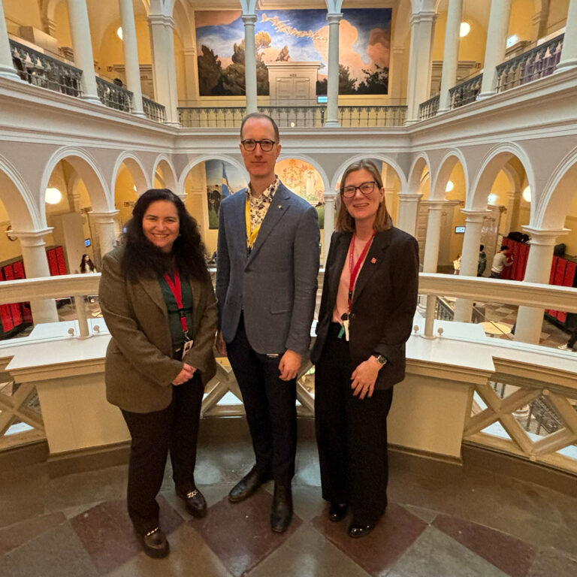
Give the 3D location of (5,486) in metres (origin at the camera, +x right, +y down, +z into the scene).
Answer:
(-1.68, 1.17, 2.45)

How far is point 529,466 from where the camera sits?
8.02 ft

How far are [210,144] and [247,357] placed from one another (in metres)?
14.0

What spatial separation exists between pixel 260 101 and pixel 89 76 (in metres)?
11.6

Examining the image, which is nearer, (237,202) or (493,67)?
(237,202)

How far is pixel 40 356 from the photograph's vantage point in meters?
2.38

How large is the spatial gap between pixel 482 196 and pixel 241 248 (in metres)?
9.18

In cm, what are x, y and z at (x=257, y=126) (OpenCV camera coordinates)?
(-14, -72, 183)

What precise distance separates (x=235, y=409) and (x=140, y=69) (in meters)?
20.1

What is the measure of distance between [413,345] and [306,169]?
1736 cm

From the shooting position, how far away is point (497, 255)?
11.9 meters

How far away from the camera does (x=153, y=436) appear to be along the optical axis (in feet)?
6.54

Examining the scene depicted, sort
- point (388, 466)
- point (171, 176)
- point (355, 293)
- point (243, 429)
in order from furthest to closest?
point (171, 176), point (243, 429), point (388, 466), point (355, 293)

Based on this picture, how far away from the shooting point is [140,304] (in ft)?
6.08

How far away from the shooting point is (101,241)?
406 inches

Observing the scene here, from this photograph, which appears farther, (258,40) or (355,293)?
(258,40)

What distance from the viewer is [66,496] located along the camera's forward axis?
7.85ft

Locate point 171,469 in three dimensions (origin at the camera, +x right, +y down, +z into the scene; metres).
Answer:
(-0.74, 1.15, 2.61)

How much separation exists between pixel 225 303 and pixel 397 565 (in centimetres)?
152

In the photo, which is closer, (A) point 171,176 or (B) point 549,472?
(B) point 549,472

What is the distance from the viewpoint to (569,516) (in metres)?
2.23

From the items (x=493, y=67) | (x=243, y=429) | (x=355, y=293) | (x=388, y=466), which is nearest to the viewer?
(x=355, y=293)

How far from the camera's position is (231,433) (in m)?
2.84
